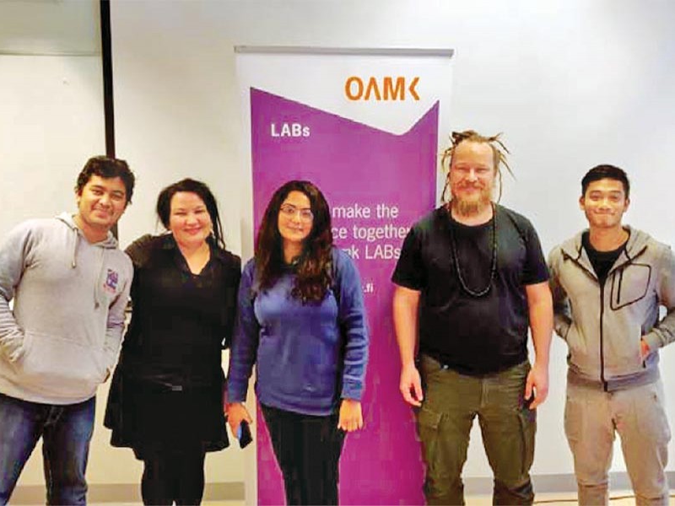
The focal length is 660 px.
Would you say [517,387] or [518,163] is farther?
[518,163]

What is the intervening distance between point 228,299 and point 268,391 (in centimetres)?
34

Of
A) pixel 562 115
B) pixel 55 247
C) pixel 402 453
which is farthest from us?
pixel 562 115

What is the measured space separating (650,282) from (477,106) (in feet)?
3.62

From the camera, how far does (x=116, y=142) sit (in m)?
2.85

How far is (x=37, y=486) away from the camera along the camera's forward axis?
9.85 ft

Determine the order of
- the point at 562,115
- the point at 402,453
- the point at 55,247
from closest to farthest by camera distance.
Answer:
the point at 55,247 < the point at 402,453 < the point at 562,115

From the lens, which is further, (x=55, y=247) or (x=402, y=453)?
(x=402, y=453)

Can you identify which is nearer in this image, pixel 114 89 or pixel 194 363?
pixel 194 363

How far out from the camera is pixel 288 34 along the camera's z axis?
2.85 metres

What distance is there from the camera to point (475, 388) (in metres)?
2.21

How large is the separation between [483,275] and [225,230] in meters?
1.22

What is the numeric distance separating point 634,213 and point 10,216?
110 inches

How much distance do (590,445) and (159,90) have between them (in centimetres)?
221

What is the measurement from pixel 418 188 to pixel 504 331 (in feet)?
1.96

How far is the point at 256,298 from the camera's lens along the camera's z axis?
87.5 inches

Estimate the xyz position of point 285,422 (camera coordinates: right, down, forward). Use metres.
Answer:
(-0.18, 0.58, 2.27)

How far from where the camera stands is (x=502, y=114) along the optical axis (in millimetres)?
2951

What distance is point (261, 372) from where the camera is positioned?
225 centimetres

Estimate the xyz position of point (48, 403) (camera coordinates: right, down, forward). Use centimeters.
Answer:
(-92, 48, 210)

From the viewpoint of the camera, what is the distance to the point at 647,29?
9.78ft

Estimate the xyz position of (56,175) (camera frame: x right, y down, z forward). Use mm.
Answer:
(-1224, -337, 2882)

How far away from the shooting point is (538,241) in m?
2.28
